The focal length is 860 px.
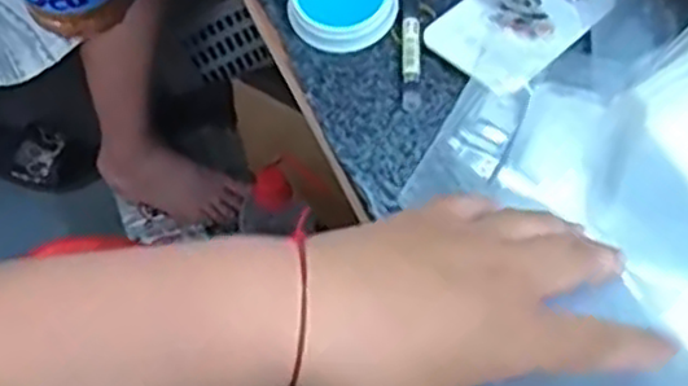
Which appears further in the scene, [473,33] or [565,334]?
[473,33]

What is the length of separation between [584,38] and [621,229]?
127mm

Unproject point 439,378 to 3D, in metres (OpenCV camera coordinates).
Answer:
(0.036, 0.070, 0.329)

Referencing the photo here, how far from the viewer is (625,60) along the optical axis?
483mm

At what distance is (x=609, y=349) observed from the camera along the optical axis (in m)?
0.356

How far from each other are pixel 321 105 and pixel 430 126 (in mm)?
61

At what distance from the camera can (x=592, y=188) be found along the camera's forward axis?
1.429 feet

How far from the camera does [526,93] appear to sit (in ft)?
1.530

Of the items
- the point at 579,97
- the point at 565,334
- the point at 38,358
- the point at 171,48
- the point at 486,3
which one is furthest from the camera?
the point at 171,48

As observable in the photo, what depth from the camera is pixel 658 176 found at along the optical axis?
42.8 centimetres

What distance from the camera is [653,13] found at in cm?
49.8

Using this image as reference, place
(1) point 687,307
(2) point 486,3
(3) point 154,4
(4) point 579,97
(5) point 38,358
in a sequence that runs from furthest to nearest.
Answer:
(3) point 154,4 > (2) point 486,3 > (4) point 579,97 > (1) point 687,307 > (5) point 38,358

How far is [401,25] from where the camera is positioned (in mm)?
491

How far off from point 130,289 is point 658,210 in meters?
0.256

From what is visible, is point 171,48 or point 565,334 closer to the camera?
point 565,334

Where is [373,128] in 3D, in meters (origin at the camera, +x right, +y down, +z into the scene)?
(0.016, -0.035, 0.467)

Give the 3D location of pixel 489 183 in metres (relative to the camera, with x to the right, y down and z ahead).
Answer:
(0.076, -0.005, 0.451)

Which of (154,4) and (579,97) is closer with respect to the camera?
(579,97)

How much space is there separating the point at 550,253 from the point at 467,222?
0.125ft

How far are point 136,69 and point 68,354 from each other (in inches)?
32.26

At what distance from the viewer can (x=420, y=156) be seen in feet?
1.500

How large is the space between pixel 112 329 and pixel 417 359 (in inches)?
4.43

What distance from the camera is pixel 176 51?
117.7cm
